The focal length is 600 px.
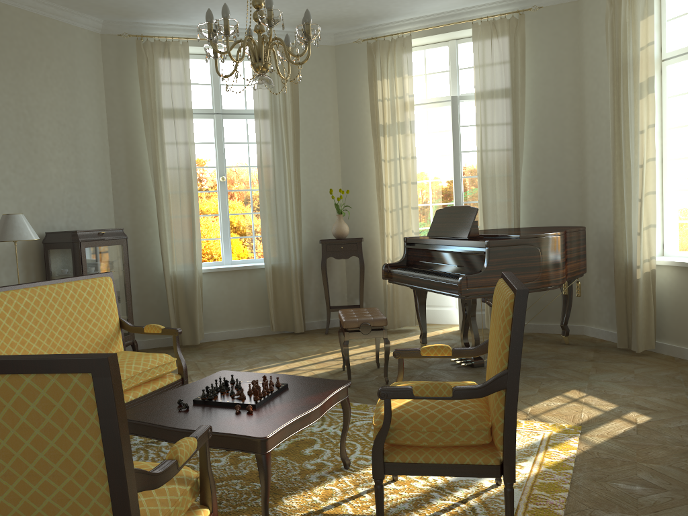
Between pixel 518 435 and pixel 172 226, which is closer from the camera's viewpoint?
pixel 518 435

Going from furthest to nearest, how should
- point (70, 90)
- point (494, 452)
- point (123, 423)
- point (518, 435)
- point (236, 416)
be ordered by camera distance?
point (70, 90) → point (518, 435) → point (236, 416) → point (494, 452) → point (123, 423)

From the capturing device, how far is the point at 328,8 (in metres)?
6.33

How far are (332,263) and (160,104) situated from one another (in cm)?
273

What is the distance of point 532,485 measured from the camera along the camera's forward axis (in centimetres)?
299

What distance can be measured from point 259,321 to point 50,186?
8.97ft

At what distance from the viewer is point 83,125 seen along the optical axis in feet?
20.5

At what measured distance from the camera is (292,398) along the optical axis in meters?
3.02

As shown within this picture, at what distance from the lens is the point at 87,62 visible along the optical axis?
248 inches

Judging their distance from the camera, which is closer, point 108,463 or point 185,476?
point 108,463

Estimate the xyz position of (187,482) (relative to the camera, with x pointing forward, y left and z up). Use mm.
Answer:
(2030, 535, -764)

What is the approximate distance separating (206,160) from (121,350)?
3.56 meters

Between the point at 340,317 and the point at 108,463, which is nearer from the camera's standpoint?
the point at 108,463

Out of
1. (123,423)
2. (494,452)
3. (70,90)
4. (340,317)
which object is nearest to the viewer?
(123,423)

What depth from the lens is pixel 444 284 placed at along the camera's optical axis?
4783 mm

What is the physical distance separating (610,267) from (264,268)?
12.6 ft

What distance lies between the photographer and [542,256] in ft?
15.4

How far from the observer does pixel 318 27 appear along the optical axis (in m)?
3.15

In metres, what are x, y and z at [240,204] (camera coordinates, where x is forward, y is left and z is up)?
(7.38, 1.28, 0.66)

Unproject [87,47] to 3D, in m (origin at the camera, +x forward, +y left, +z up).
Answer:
(6.30, 2.71, 2.23)

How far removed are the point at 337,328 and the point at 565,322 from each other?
2742mm

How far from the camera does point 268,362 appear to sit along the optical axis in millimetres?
5849

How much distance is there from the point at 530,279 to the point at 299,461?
2.33m
